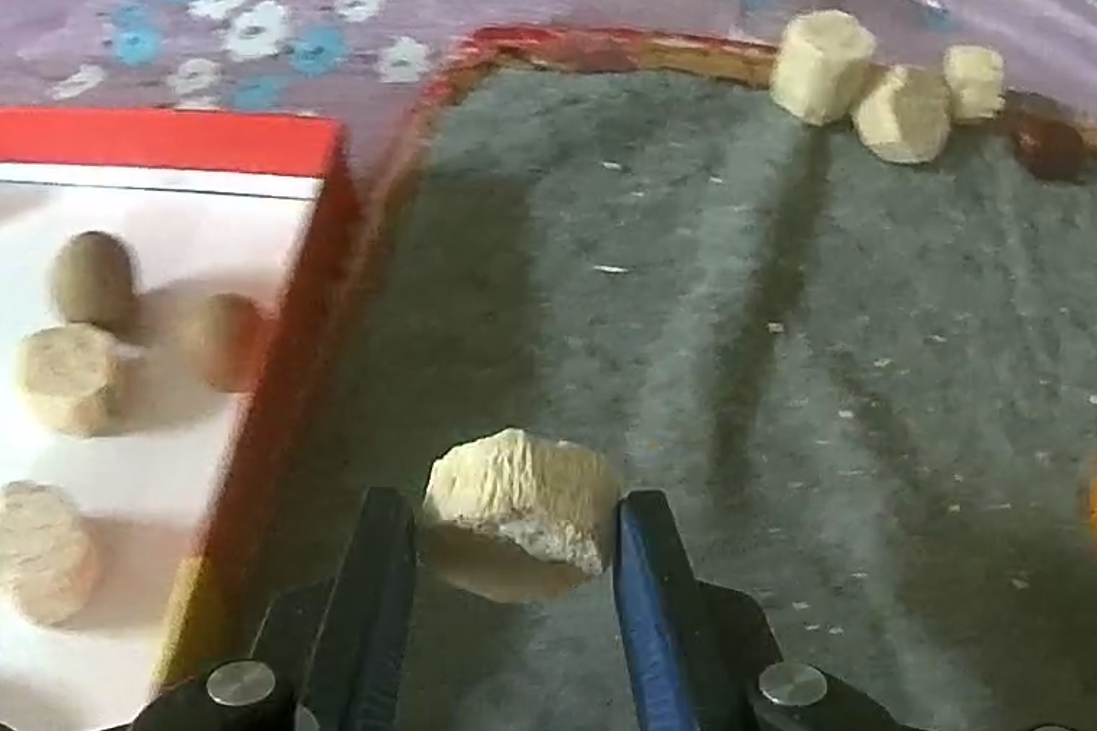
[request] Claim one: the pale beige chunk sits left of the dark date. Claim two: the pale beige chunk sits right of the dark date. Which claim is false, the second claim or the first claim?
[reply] The second claim.
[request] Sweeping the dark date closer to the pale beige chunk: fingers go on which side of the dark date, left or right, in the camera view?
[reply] Right.
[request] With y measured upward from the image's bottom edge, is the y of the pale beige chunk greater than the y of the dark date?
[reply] No.
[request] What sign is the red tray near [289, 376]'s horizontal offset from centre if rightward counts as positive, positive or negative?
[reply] Negative.
